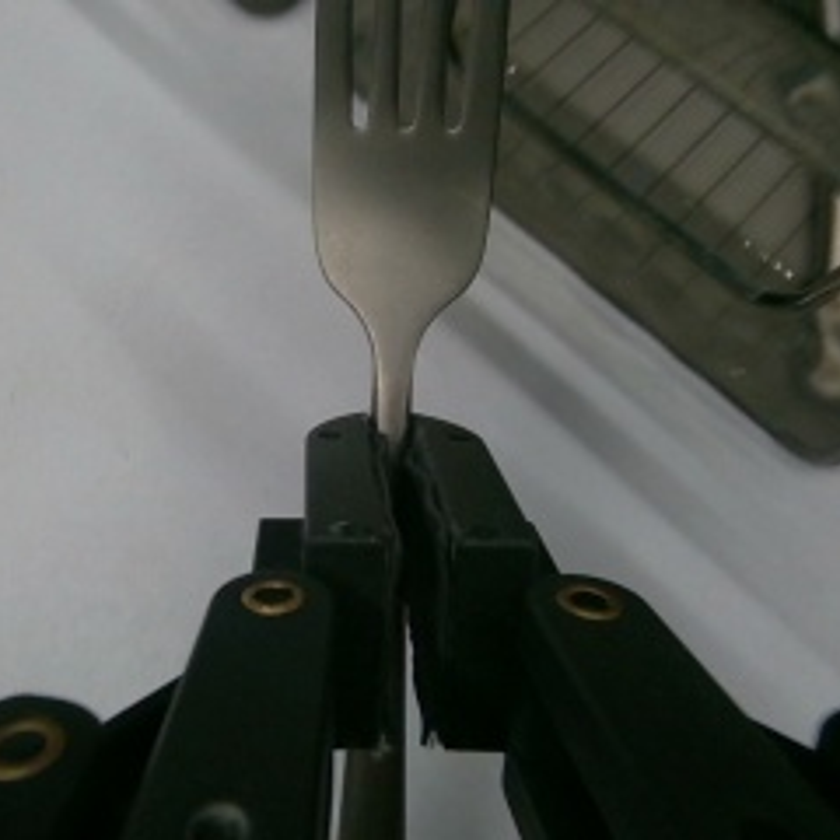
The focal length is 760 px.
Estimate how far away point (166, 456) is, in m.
0.16
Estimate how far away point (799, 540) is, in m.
0.15
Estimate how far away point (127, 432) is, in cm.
16.2
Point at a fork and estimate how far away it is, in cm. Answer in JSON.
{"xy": [400, 169], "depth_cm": 8.3}
